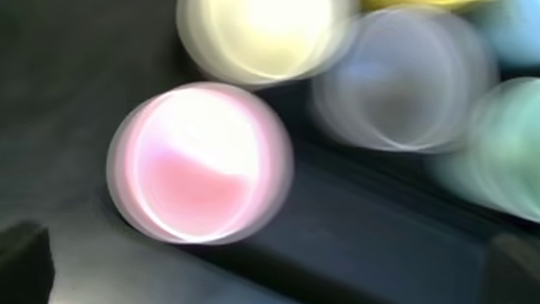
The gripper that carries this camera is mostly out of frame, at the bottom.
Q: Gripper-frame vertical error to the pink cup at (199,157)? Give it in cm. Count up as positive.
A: -5.6
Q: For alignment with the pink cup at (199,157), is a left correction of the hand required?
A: Yes
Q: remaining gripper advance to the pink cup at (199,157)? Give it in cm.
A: 13.4
